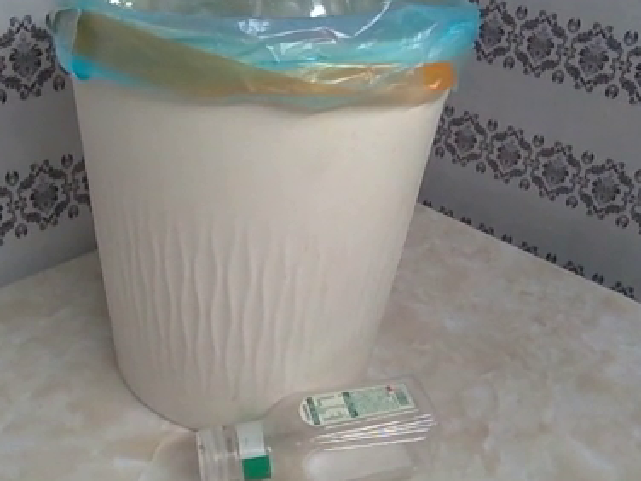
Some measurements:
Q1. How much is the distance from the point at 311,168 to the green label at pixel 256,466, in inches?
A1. 8.1 in

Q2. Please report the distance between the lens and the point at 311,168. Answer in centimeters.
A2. 37.0 cm

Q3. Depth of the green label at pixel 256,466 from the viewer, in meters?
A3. 0.439 m

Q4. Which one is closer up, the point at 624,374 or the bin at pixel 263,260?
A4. the bin at pixel 263,260

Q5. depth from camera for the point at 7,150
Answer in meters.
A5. 0.590 m

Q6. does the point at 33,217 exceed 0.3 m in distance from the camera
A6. yes

